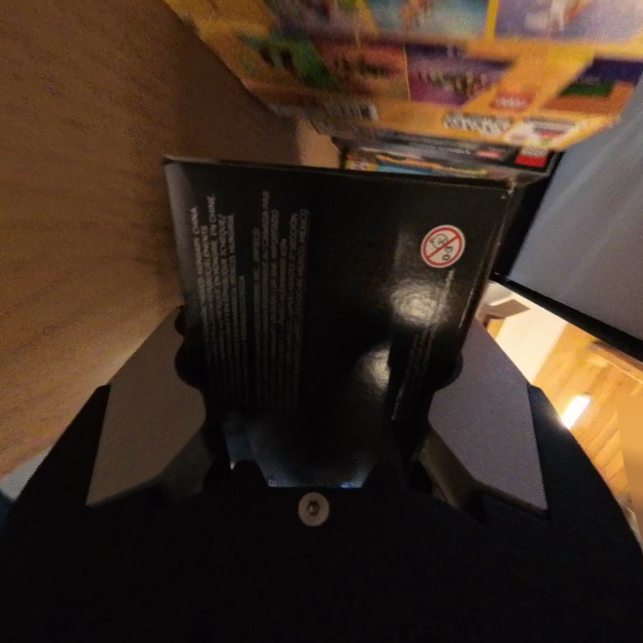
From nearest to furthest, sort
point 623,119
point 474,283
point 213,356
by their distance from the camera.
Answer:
1. point 474,283
2. point 213,356
3. point 623,119

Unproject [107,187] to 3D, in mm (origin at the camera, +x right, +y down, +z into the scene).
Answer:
(-80, -50, 101)

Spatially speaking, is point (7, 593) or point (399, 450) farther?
point (399, 450)

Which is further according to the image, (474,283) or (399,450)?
(399,450)

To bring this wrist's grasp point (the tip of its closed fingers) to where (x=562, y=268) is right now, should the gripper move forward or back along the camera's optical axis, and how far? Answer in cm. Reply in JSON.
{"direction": "forward", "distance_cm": 48.9}

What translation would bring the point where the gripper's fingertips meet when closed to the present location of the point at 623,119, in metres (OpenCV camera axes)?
(0.636, -0.412, 0.416)

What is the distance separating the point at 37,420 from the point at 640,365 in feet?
12.680

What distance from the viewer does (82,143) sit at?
9.0cm

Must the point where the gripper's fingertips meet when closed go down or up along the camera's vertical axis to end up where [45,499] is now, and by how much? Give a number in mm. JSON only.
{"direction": "down", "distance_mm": 51}

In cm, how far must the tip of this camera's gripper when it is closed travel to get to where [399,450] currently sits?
8.7

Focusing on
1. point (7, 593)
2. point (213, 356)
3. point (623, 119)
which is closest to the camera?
point (7, 593)

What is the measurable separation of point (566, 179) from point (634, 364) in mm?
2978

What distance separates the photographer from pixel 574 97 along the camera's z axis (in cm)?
12.3

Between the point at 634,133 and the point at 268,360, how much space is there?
2.834ft

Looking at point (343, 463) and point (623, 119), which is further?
point (623, 119)

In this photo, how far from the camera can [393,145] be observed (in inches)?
11.49

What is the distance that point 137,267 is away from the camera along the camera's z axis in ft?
0.400

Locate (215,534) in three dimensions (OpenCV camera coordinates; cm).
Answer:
(-1.8, 3.7, 4.7)

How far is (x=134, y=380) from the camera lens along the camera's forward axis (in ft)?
0.274

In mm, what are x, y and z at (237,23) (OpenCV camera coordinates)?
(-34, -119, 108)

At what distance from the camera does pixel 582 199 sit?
0.630 metres

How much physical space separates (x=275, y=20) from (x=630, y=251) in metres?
0.680

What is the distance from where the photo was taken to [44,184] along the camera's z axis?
8.3 centimetres

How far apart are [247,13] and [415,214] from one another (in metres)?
0.108

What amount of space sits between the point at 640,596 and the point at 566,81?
153 mm

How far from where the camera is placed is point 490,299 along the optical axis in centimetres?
301.0

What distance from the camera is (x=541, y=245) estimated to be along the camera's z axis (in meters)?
0.746
